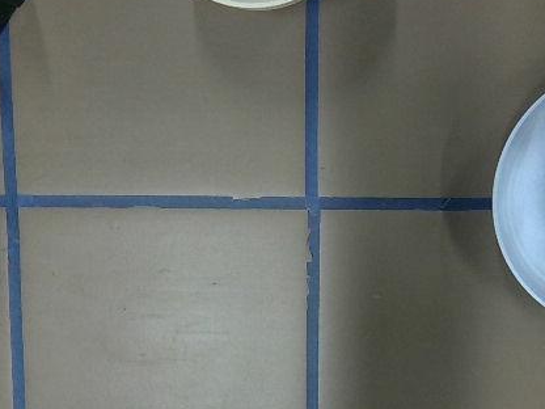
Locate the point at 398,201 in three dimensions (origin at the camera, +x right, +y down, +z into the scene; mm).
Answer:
(99, -3, 471)

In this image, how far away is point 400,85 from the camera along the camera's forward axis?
466 mm

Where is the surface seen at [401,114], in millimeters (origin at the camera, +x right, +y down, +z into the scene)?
(100, -69, 467)

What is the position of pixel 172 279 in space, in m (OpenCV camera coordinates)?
(-0.080, 0.061, 0.492)

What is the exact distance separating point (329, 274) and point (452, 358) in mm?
120

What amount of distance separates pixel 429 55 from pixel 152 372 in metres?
0.334

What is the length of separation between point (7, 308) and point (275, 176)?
244 millimetres

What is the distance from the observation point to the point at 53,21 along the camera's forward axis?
49.1cm

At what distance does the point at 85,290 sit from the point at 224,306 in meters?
0.113

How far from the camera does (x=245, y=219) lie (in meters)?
0.484

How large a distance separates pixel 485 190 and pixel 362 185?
9.6 centimetres

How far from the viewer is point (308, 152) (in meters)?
0.476

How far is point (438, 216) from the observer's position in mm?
468

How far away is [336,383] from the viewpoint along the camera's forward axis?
48.3 cm

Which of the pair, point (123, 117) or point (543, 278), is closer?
point (543, 278)

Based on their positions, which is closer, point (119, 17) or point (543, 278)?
point (543, 278)

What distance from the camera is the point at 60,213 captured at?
498mm

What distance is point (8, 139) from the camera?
50.0 cm

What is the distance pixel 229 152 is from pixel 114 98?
0.324 feet

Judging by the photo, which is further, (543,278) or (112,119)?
(112,119)

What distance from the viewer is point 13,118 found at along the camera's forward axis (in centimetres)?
49.8
